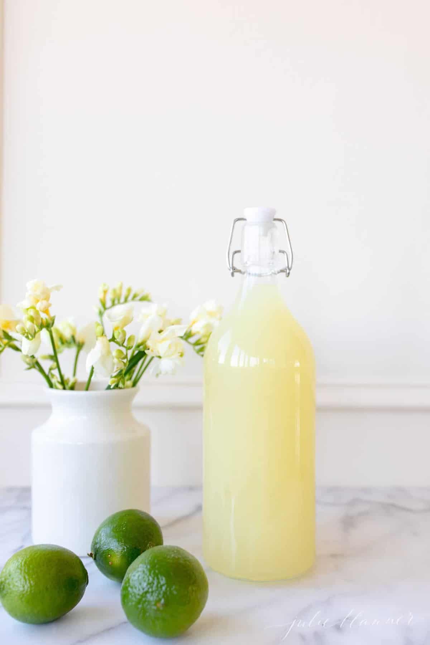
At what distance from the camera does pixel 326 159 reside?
3.51 ft

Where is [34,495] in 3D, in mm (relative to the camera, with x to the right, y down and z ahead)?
(-246, 236, 795)

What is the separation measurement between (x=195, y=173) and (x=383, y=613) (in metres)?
0.77

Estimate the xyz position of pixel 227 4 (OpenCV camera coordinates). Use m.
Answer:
(0.02, -0.58, 1.07)

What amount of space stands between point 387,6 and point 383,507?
2.92 feet

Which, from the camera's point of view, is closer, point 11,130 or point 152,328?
point 152,328

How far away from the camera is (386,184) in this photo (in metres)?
1.07

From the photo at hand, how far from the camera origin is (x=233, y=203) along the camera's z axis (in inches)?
42.4

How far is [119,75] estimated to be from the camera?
3.52 feet

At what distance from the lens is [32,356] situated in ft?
2.47

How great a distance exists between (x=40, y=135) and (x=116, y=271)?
0.29 meters

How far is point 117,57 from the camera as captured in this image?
3.51 ft

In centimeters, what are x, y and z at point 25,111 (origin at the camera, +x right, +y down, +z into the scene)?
(-35, -39, 108)

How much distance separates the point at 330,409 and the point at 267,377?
0.42m

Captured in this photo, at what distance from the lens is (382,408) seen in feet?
3.48

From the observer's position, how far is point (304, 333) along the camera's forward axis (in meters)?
0.73

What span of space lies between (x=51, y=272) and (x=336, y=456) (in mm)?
629

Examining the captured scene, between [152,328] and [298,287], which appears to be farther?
[298,287]

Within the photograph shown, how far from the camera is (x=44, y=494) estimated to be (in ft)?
2.54

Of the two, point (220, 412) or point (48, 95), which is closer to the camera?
point (220, 412)

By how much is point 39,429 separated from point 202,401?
334 mm
